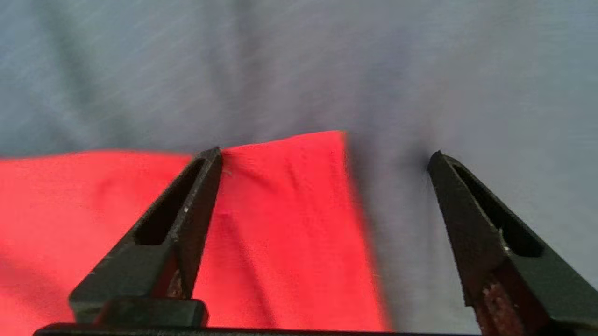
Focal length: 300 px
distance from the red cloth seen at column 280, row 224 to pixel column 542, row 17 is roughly 13.0 cm
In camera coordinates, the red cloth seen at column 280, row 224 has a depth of 13.1 cm.
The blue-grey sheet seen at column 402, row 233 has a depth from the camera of 12.9 cm.
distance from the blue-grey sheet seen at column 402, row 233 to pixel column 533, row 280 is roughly 6.2 cm
